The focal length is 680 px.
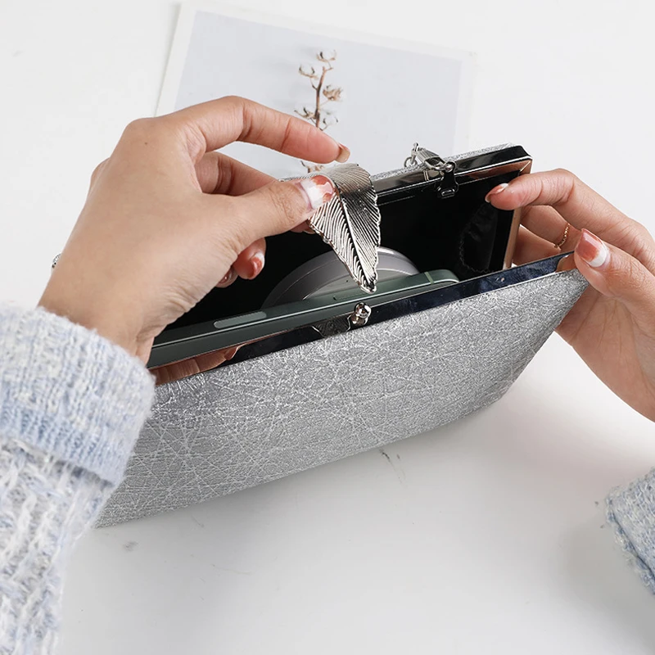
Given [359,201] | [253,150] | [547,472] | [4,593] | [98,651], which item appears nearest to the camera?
[4,593]

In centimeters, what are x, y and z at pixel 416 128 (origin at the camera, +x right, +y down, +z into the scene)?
(10, -23, 78)

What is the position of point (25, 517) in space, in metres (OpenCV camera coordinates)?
(-0.13, 0.08, 0.30)

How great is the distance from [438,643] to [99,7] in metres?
0.80

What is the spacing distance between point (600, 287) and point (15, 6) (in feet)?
2.54

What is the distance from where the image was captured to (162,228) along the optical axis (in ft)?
1.08

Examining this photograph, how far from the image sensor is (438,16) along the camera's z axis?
0.88 m

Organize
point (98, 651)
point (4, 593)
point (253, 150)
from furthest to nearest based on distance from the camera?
point (253, 150)
point (98, 651)
point (4, 593)

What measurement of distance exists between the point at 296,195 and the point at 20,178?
0.47 metres

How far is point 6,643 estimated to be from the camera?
11.9 inches

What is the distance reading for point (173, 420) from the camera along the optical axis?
0.41m

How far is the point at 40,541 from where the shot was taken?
1.01 feet

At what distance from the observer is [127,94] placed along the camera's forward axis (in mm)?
780

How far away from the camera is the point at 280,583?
19.9 inches

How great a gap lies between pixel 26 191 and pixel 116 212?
0.43m

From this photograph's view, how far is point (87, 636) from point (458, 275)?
38 cm

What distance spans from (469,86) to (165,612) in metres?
0.66

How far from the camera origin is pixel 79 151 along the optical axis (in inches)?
29.1

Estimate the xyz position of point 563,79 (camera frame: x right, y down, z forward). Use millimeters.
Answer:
(294, -309, 852)

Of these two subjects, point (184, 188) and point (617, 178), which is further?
point (617, 178)

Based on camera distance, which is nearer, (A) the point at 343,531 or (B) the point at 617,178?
(A) the point at 343,531

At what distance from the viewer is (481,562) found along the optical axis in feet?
1.70

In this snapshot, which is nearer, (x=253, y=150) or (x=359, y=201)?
(x=359, y=201)
